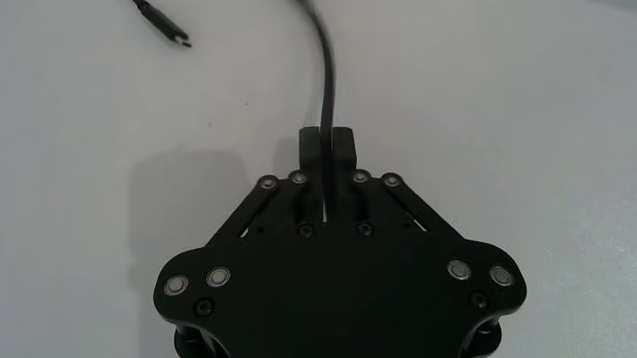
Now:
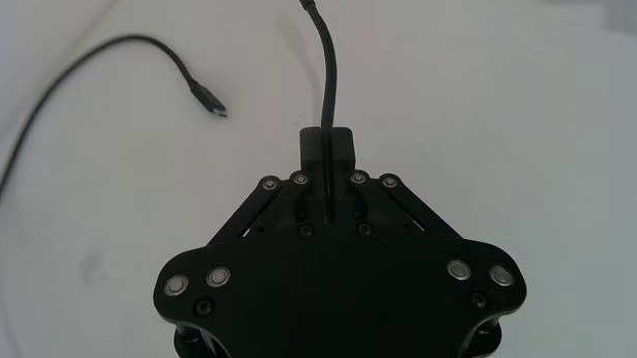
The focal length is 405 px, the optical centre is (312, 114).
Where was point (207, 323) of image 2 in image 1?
on the gripper
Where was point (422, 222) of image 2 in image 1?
on the gripper
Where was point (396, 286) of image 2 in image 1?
on the gripper
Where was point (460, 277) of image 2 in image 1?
on the gripper
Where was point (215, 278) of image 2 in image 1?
on the gripper
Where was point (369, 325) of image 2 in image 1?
on the gripper
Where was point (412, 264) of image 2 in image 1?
on the gripper
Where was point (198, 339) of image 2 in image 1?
on the gripper
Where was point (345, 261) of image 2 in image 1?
on the gripper
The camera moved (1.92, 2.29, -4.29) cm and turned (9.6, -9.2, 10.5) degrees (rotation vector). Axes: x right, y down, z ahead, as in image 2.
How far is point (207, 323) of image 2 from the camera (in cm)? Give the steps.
In image 1: it moves with the camera, so can't triangulate
Estimated depth: about 8.8 cm
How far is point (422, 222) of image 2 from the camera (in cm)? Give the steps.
In image 1: it moves with the camera, so can't triangulate
Estimated depth: about 13.3 cm
